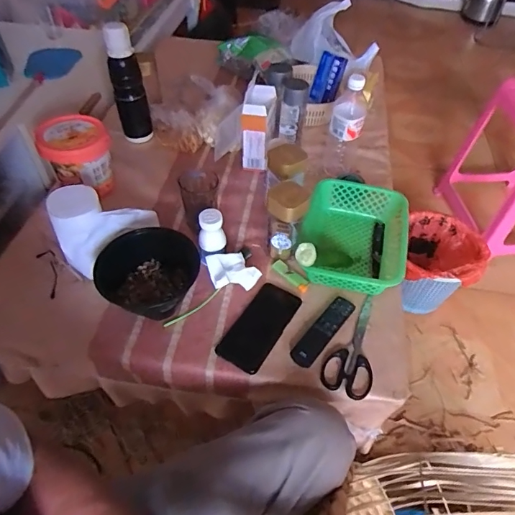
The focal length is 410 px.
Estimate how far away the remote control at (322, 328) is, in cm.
67.8
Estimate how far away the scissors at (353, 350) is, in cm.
67.7
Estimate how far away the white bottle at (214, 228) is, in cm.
71.7
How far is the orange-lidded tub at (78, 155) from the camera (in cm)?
85.7
